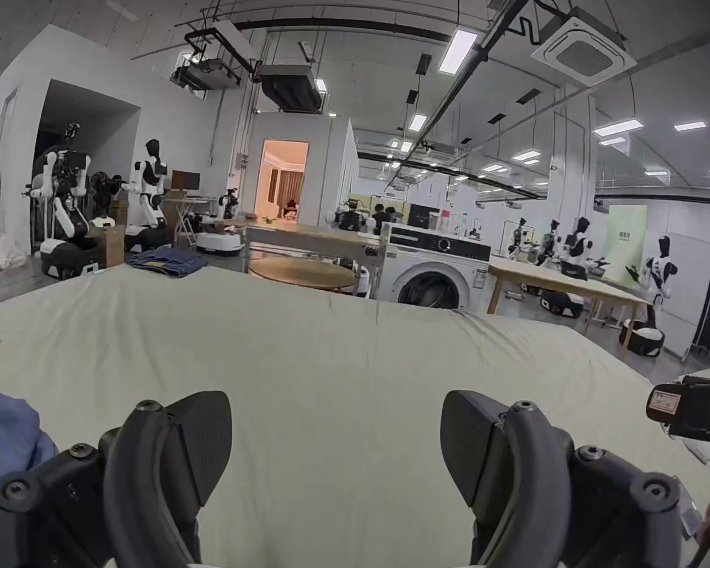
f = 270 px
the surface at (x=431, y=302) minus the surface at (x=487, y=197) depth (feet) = -19.5
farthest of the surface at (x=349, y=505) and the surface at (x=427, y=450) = surface at (x=427, y=450)
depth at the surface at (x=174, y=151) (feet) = 13.6
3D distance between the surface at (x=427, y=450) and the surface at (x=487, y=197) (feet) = 28.2
